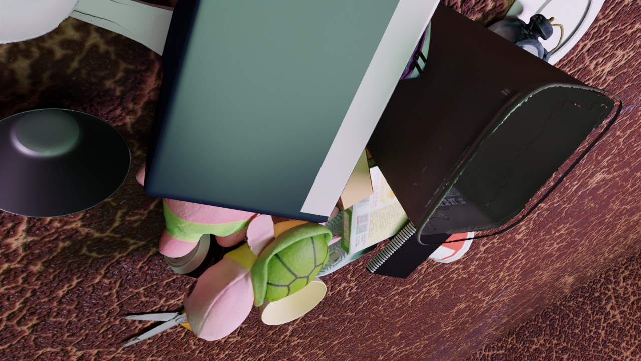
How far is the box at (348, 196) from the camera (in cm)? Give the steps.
Edges: (274, 221), (367, 153)
Actual span ≈ 16.6 cm
Span in pixels = √((367 - 274)² + (221 - 153)²) = 115 px
Focal length ≈ 460 px
Depth = focal length · actual span / span in pixels = 460 · 16.6 / 115 = 66.4 cm
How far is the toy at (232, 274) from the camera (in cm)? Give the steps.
Edges: (185, 294), (325, 293)
Actual span ≈ 17.6 cm
Span in pixels = √((325 - 185)² + (294 - 293)²) = 140 px
Depth = focal length · actual span / span in pixels = 460 · 17.6 / 140 = 57.8 cm
